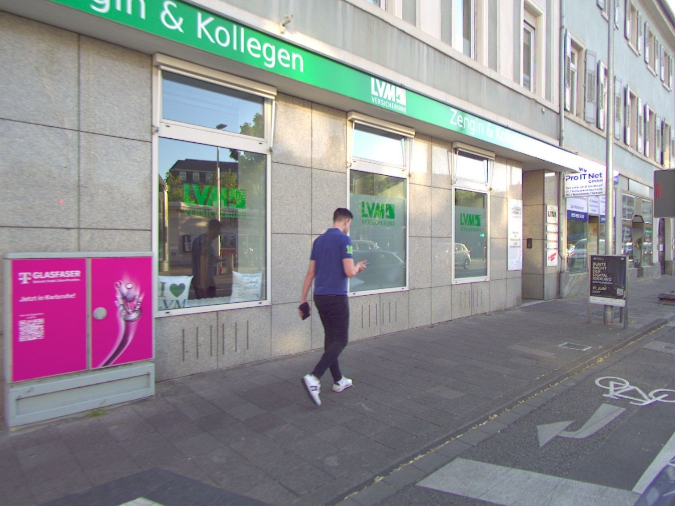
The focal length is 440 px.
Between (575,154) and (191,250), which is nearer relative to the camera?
(575,154)

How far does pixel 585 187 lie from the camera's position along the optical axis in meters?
11.8

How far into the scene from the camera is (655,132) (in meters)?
19.3

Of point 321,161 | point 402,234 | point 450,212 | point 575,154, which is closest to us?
point 321,161

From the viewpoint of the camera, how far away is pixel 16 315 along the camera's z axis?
11.2ft

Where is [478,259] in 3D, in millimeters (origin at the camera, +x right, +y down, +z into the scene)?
(2954, 135, 9363)

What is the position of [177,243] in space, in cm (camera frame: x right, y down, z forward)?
(-650, -37, 1779)

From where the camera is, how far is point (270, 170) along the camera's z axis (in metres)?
5.48

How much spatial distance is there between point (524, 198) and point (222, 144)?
30.0ft

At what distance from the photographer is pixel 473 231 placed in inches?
362

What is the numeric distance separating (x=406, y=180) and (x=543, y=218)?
5733 mm

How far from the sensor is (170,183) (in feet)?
41.0

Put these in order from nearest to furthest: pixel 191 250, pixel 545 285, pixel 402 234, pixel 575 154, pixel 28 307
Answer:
1. pixel 28 307
2. pixel 402 234
3. pixel 545 285
4. pixel 575 154
5. pixel 191 250

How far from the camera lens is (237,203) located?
5.14 metres

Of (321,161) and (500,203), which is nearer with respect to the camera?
(321,161)

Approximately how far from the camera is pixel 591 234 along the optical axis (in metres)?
13.7

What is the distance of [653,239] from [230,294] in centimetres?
2031

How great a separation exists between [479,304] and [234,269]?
5.60 m

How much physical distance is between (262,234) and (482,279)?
5.23m

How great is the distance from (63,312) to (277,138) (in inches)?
122

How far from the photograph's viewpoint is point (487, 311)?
9.16 m

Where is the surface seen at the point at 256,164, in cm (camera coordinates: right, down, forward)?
(-105, -111, 568)

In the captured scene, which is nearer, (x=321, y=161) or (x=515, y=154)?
(x=321, y=161)
